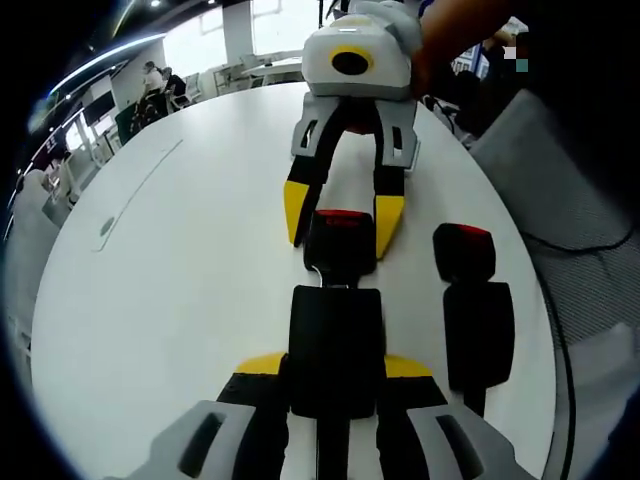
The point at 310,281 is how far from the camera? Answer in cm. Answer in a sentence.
The point at 310,281 lies at roughly 15.3 cm from the camera.
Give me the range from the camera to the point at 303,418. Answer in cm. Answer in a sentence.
Looking through the camera, the point at 303,418 is about 10.1 cm away.
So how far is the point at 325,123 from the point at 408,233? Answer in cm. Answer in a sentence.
Going straight from the point at 325,123 to the point at 408,233 covers 11.7 cm.
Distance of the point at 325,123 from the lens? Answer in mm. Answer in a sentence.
The distance between the lens and the point at 325,123 is 145 mm.
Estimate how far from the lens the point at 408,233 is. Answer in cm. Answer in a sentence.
Along the camera's viewing axis, the point at 408,233 is 17.7 cm out.
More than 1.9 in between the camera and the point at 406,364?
Yes
